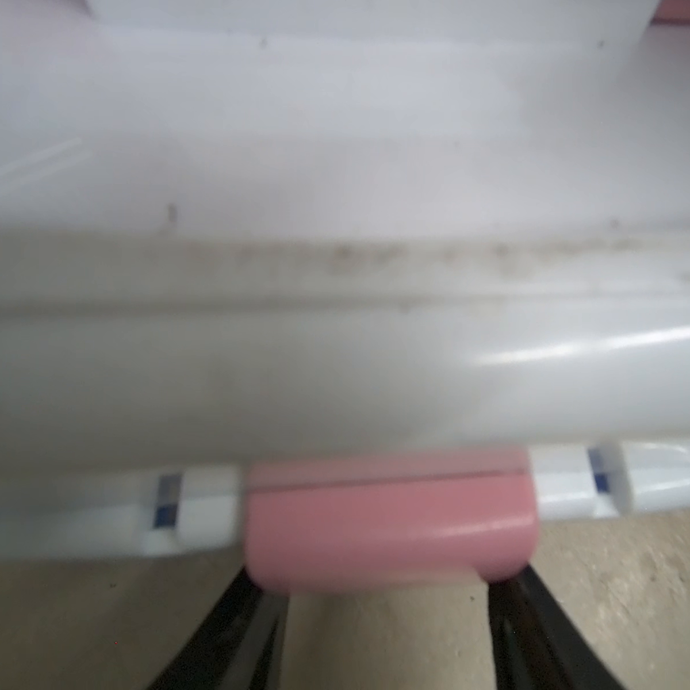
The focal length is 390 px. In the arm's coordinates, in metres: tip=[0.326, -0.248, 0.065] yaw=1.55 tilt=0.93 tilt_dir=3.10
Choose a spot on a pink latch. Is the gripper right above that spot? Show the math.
Pink latch: pixel (390, 526)
Spot straight below the gripper: (382, 556)
Offset right in the image ~ 0.000 m
Offset up in the image ~ 0.005 m
Image right, in the arm's axes = (cos(yaw), sin(yaw)) = (cos(1.55), sin(1.55)) = (0.021, 1.000)
Image up, in the arm's axes = (-sin(yaw), cos(yaw)) = (-1.000, 0.021)
Move = offset right * image right + offset up * image up = 0.000 * (0.021, 1.000) + 0.005 * (-1.000, 0.021) = (-0.005, 0.000) m
Goal = tip + move = (0.326, -0.248) + (-0.005, 0.000) = (0.321, -0.248) m
Length of the move = sqrt((-0.005)**2 + 0.000**2) = 0.005 m
Lined up (within 0.02 m)? 0.005 < 0.02, so yes
